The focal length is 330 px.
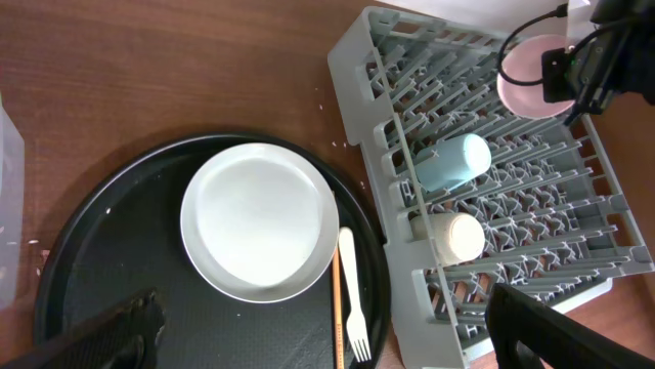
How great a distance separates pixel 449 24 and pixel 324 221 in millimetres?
374

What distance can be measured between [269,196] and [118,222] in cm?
16.4

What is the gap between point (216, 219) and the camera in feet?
1.25

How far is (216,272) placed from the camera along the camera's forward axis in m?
0.36

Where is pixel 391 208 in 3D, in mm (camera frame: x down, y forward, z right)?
(30, 427, 81)

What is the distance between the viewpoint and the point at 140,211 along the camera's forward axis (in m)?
0.35

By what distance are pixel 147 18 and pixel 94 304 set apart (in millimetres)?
346

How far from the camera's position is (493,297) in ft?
0.31

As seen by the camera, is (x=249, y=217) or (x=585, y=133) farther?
(x=585, y=133)

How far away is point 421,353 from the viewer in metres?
0.40

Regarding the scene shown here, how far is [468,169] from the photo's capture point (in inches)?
17.39

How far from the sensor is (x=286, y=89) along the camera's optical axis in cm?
48.1

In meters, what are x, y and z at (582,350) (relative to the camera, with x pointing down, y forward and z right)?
(0.031, 0.062, 0.048)

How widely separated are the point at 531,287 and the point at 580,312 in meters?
0.18

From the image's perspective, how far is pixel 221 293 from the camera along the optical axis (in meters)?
0.36

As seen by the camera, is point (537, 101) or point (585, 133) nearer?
point (537, 101)

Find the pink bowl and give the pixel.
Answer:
(525,99)

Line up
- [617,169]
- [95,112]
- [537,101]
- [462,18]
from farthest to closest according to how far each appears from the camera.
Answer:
[617,169] > [462,18] > [537,101] > [95,112]
